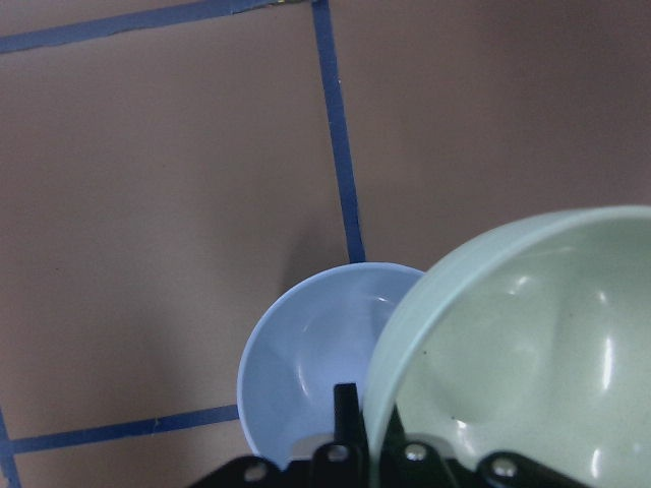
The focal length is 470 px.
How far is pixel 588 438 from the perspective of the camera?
17.0 cm

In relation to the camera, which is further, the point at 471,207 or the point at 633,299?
the point at 471,207

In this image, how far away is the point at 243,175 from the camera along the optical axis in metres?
0.284

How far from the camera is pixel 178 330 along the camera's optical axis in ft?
0.970

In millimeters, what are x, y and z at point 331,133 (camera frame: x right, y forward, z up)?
(2, 281, 66)

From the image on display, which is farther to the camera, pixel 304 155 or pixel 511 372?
pixel 304 155

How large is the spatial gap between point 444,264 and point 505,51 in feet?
0.618

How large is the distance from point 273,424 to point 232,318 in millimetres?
69

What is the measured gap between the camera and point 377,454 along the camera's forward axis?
11.9 cm

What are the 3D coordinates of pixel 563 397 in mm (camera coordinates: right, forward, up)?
(86, 173, -56)

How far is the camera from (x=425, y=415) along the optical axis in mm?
177

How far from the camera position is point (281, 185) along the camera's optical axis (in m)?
0.285

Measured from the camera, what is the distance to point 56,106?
278 mm

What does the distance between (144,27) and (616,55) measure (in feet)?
0.904

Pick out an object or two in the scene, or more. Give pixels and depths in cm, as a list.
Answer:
- green bowl (529,345): 17.1 cm
- blue bowl (305,376): 29.2 cm

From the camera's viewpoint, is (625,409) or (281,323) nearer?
(625,409)

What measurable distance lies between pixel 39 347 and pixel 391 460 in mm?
269

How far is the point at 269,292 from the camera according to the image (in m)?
0.293
